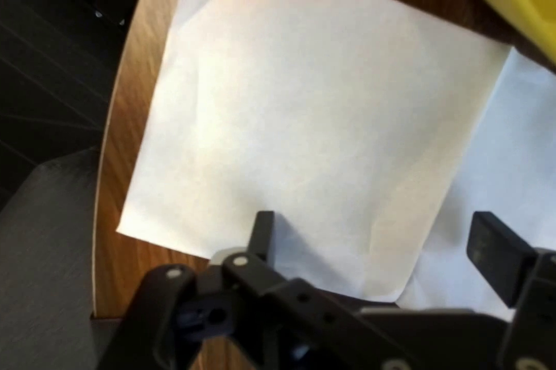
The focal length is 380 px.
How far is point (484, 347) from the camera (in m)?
0.084
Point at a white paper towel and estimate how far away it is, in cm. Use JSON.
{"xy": [321, 95], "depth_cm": 14.9}
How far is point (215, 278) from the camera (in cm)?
11.4
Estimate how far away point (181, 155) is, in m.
0.150
